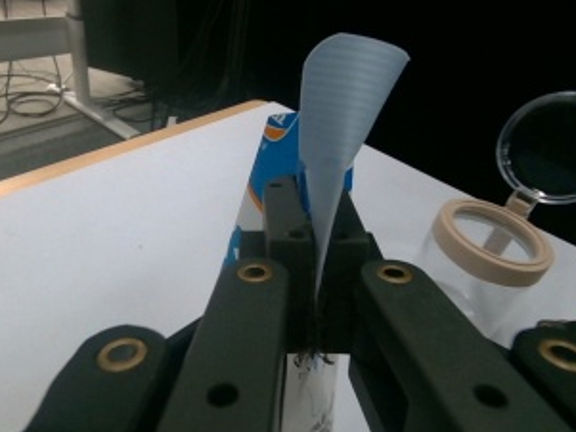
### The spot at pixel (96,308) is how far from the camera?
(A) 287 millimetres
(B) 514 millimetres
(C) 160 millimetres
A

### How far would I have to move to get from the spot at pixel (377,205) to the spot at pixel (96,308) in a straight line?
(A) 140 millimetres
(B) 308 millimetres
B

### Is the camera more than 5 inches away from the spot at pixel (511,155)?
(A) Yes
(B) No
A

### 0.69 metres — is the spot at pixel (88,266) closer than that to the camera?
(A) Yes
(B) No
A

